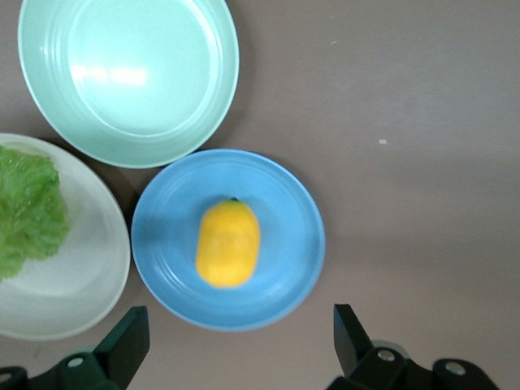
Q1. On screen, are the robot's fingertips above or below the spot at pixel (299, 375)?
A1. above

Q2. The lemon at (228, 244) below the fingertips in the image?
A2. no

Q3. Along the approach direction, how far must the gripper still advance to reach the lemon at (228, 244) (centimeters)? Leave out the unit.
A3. 12

